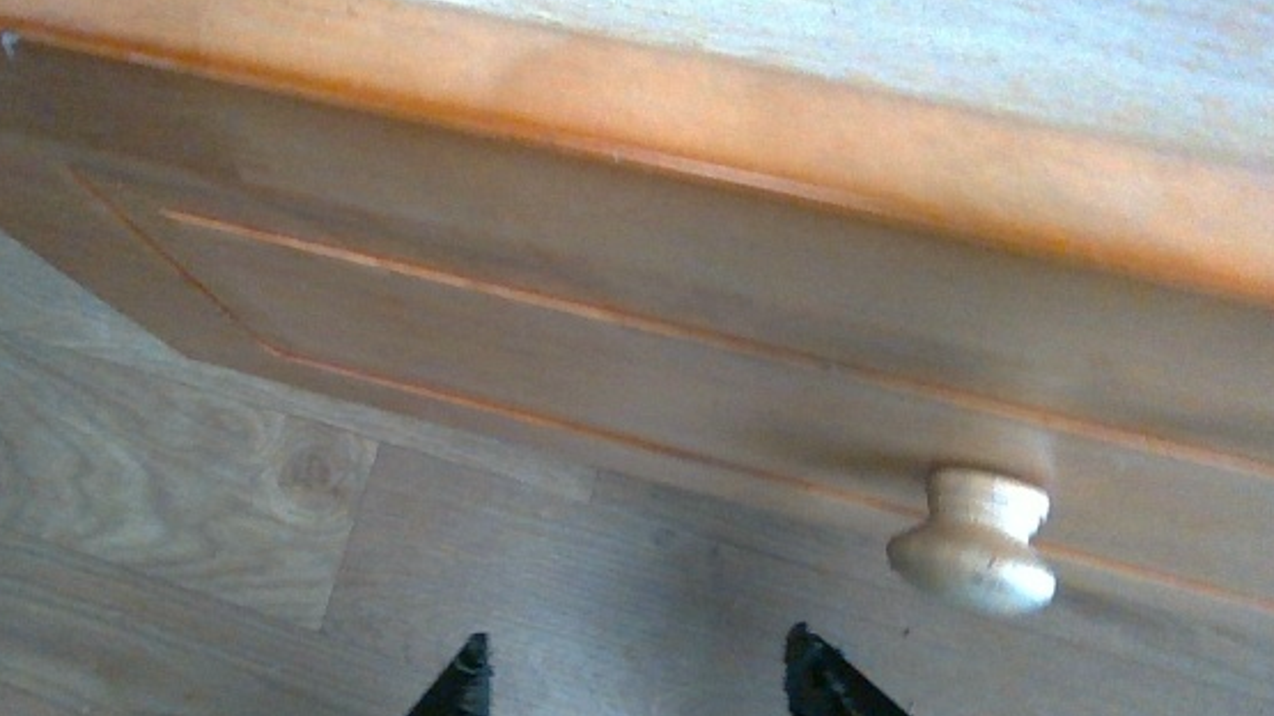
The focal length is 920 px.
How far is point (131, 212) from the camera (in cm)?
15.0
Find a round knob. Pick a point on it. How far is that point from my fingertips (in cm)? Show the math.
Where the fingertips would meet: at (624, 657), depth ≈ 10.0 cm
Round knob: at (976, 540), depth ≈ 14.2 cm
Forward = object depth − fingertip depth = 14.2 − 10.0 = 4.2 cm
Right of the fingertips ≈ 5.8 cm
Down from the fingertips ≈ -0.9 cm
Straight-line distance = √(forward² + right² + down²) = √(4.2² + 5.8² + (-0.9)²) = 7.2 cm
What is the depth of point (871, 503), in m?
0.187
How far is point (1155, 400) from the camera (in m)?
0.109
